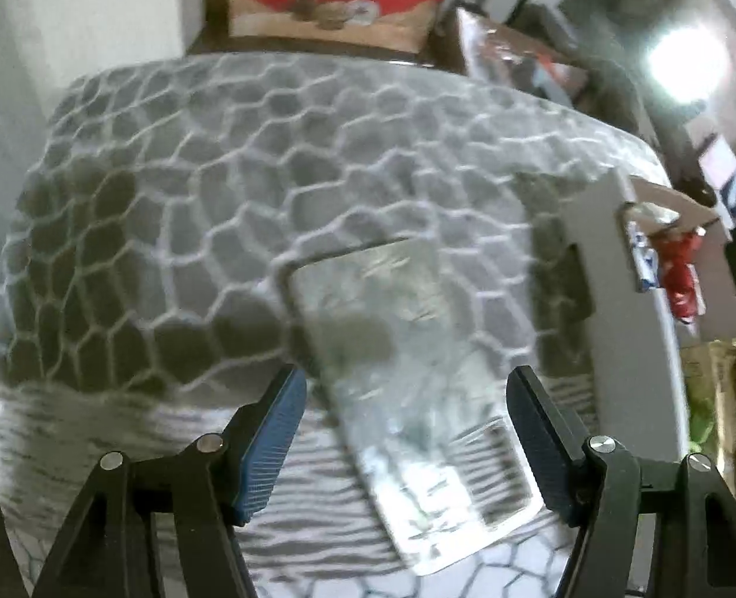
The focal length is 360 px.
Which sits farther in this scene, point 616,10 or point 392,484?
point 616,10

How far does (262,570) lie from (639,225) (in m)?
0.332

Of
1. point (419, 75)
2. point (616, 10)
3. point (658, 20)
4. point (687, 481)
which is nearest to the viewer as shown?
point (687, 481)

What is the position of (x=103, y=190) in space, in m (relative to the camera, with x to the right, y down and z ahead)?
(-0.157, -0.059, 0.165)

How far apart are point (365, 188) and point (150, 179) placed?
127 millimetres

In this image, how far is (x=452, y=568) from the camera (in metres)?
0.142

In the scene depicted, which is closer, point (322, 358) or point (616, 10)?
point (322, 358)

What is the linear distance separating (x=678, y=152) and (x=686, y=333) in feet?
1.340

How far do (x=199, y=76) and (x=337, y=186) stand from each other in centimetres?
13.7

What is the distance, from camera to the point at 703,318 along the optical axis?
228 mm

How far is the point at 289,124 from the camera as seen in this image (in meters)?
0.200

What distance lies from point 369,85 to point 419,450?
0.230 m

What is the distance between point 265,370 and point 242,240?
6.5cm

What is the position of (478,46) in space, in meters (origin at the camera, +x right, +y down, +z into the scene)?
(0.186, -0.447, 0.510)

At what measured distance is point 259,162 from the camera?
0.189 meters

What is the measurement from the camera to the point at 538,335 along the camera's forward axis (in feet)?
0.632

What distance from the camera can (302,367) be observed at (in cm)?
16.3

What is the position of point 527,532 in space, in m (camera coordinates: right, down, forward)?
(0.082, 0.129, 0.153)

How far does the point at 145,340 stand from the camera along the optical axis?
0.150 metres

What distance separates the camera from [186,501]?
0.058 metres

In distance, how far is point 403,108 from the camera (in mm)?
223

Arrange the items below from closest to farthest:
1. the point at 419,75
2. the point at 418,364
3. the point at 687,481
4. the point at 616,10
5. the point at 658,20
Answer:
1. the point at 687,481
2. the point at 418,364
3. the point at 419,75
4. the point at 658,20
5. the point at 616,10

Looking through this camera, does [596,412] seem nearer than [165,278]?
No
